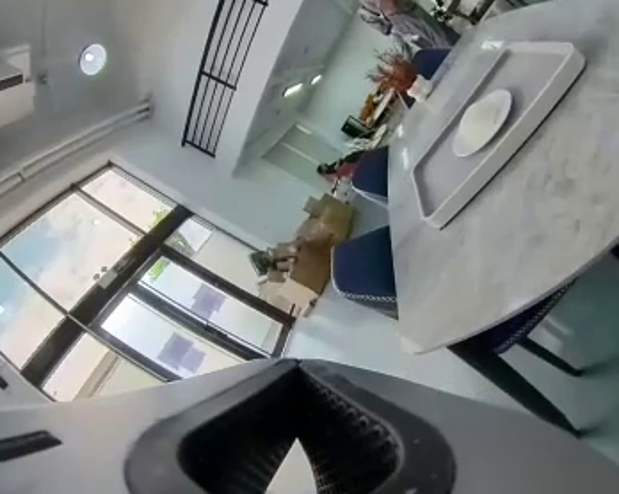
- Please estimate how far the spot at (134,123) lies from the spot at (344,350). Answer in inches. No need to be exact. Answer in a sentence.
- The direct distance between the spot at (134,123) and the spot at (344,350) works out to 227 in.
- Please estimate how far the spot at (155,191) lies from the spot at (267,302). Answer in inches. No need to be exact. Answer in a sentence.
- The direct distance between the spot at (155,191) and the spot at (267,302) works out to 116 in.
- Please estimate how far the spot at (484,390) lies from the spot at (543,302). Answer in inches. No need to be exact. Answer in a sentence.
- The direct distance between the spot at (484,390) and the spot at (543,302) works out to 31 in.
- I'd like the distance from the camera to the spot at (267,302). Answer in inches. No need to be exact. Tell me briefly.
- The depth of the spot at (267,302) is 167 in.
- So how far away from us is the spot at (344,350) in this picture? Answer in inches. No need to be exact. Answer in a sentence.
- The distance between the lens and the spot at (344,350) is 96 in.
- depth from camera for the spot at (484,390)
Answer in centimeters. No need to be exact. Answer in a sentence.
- Along the camera's viewing axis, the spot at (484,390) is 101 cm out.
